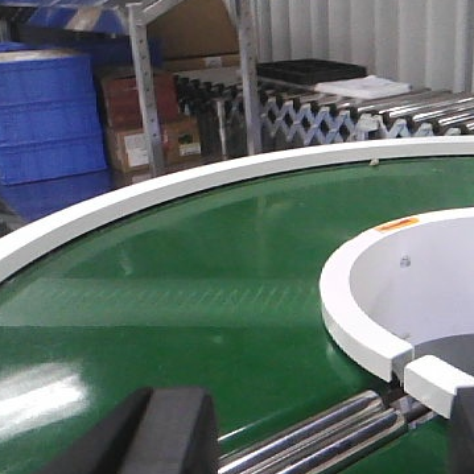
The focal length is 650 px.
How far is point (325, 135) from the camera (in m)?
2.66
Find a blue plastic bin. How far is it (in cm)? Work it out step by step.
Position in the image: (34, 160)
Endpoints: (46, 143), (50, 178)
Size in pixels = sqrt((50 - 46)**2 + (178 - 143)**2) = 35 px
Actual size ~ 15.8 cm
Depth = focal length * actual size / size in pixels = 650 * 15.8 / 35 = 293.4 cm
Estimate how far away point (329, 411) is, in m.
0.70
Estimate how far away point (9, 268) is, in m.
1.03
